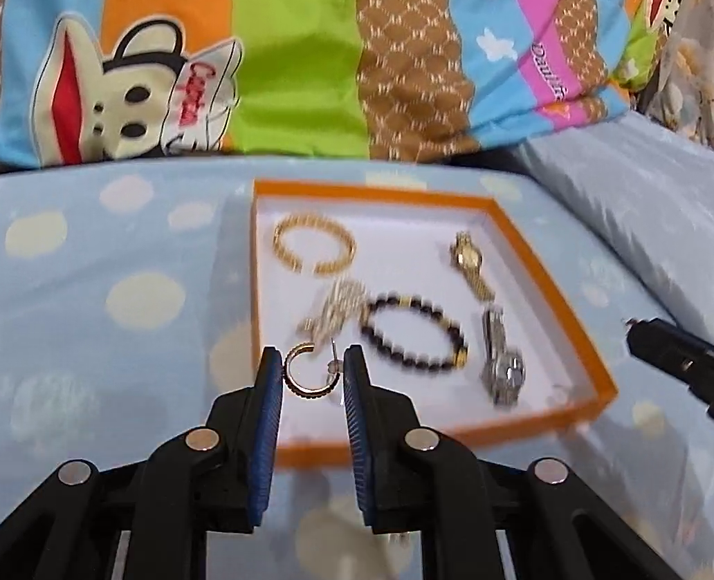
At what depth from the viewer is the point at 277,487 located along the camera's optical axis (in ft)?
0.583

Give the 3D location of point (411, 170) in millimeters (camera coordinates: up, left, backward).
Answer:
(123, -58, -427)

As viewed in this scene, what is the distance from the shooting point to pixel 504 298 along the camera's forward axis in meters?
0.307

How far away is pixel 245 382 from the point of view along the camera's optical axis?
8.43 inches

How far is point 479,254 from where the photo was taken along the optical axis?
323mm

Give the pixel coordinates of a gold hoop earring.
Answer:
(309, 380)

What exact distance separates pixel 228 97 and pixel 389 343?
31.0 cm

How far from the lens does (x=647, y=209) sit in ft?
1.392

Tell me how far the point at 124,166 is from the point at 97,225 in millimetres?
85

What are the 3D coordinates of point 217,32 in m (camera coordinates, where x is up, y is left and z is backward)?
(0.249, 0.131, -0.341)

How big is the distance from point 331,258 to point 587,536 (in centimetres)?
25.3

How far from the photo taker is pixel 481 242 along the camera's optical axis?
13.90 inches

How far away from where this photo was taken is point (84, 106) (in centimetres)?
30.0

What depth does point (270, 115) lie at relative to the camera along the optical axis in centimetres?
39.9

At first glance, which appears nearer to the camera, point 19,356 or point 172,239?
point 19,356

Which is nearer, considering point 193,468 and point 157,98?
point 193,468

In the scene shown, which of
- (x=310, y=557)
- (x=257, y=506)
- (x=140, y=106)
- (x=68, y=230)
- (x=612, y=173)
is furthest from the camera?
(x=612, y=173)

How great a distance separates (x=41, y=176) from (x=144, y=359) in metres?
0.228
